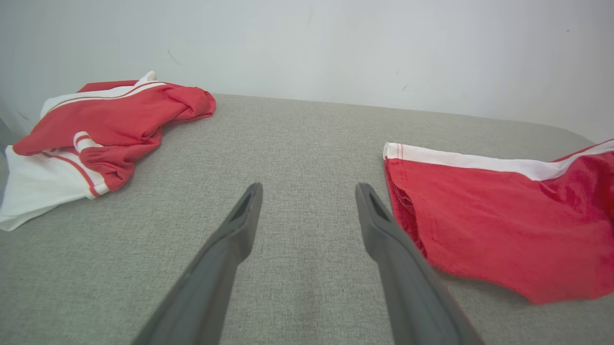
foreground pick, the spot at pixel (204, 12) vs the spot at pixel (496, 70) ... the spot at pixel (204, 12)
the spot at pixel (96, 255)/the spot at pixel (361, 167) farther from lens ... the spot at pixel (361, 167)
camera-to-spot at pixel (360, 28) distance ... 20.4 in
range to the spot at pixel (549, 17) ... 20.1 in
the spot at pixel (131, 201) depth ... 7.9 in
